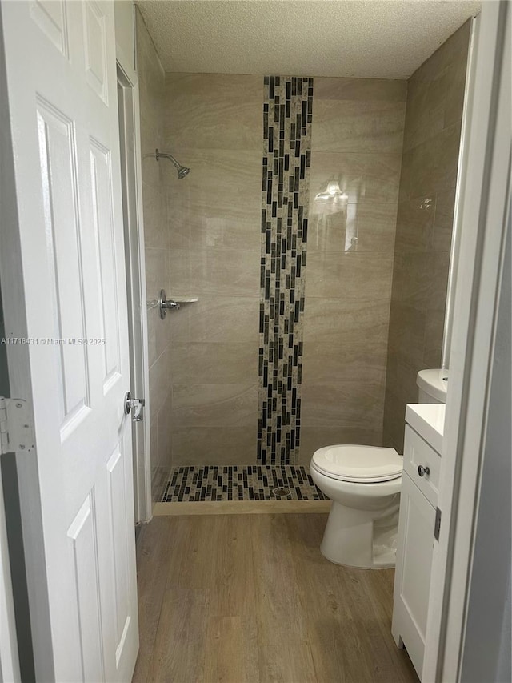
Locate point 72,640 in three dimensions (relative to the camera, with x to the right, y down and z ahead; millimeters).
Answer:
(-373, 607, 959)

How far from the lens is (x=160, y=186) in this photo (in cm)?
266

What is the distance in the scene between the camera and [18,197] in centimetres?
70

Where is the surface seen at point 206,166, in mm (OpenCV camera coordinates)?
(-300, -1062, 2877)

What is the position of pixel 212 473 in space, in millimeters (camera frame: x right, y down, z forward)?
(-289, 875, 3131)

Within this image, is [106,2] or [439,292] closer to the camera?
[106,2]

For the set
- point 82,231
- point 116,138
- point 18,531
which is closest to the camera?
point 18,531

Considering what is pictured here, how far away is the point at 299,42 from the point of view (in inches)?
92.3

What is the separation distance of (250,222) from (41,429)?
236 centimetres

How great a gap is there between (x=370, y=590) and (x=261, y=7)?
2.51 meters

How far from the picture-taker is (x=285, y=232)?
2.97 m

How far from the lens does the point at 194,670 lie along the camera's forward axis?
161 cm

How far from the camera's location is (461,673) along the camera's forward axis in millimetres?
750

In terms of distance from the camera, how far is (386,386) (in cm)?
317

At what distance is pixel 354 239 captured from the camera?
9.88ft

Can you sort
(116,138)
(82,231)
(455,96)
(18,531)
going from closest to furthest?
(18,531) < (82,231) < (116,138) < (455,96)

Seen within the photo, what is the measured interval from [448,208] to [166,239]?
63.3 inches

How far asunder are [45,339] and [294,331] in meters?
2.38

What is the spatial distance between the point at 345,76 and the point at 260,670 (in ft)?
9.82

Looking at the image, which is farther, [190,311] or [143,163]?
[190,311]

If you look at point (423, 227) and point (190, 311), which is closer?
point (423, 227)

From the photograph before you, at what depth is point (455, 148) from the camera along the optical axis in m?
2.20

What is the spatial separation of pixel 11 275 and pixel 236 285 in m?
2.33
